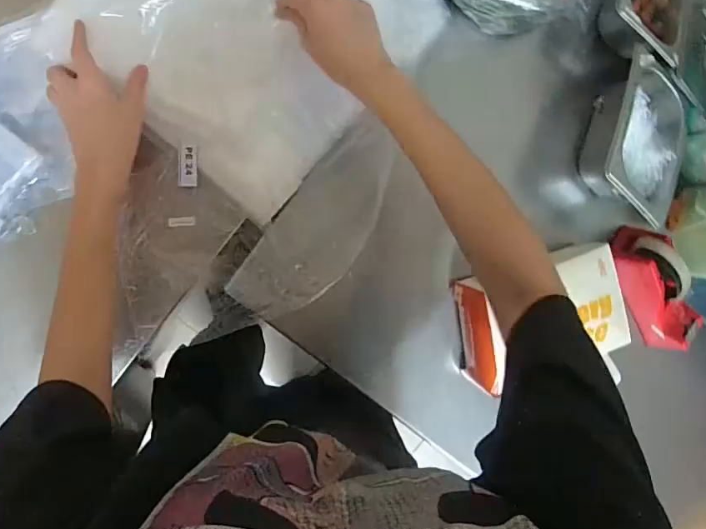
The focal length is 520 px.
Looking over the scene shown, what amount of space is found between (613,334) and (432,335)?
0.679 feet

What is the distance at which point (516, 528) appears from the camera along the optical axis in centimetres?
22.9

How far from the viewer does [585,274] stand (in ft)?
1.646

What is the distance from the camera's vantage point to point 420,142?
0.377 meters

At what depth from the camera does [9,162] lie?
407 mm

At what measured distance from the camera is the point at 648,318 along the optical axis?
57.2cm

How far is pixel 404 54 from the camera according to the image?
1.595 feet

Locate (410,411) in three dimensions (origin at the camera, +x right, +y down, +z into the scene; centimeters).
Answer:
(6.9, 15.8, 55.2)

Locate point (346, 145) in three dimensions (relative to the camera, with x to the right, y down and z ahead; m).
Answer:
(-0.003, -0.113, 0.486)

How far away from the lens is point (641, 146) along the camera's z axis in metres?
0.506

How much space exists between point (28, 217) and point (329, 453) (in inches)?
13.95

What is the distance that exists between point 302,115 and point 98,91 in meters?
0.191

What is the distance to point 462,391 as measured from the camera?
54.4 centimetres

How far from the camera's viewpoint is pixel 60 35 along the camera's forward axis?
1.238 feet

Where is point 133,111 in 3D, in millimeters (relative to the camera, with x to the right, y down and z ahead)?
(-177, -132, 390)
